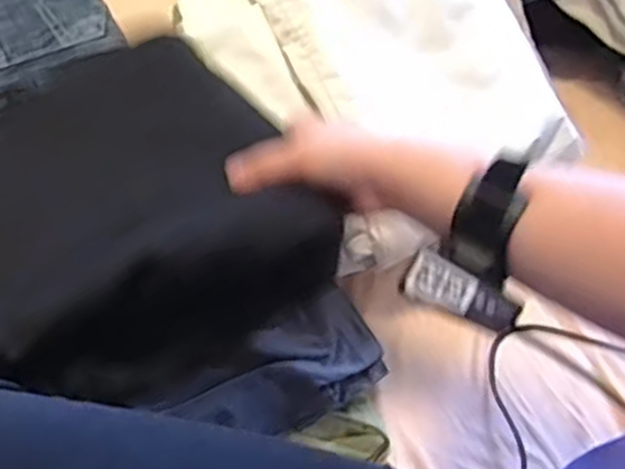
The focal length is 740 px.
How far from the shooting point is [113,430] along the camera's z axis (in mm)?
392

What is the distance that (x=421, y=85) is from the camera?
71.5 cm

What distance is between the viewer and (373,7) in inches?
28.04

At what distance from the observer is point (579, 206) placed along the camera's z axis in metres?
0.424

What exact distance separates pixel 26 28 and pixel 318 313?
504 mm

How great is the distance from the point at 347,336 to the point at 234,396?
4.38 inches

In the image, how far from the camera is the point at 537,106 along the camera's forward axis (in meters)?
0.684

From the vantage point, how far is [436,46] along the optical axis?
70.6 centimetres

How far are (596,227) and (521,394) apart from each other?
315 mm

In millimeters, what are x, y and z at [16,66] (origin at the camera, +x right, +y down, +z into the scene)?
(-344, -195, 824)

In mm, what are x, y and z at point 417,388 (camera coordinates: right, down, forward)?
(94, 137, 695)

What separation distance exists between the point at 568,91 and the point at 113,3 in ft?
1.967

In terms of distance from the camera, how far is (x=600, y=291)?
16.87 inches

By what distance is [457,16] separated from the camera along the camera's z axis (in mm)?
707

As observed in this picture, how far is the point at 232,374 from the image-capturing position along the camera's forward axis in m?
0.645

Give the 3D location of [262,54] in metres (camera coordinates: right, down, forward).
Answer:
(-0.047, -0.168, 0.668)
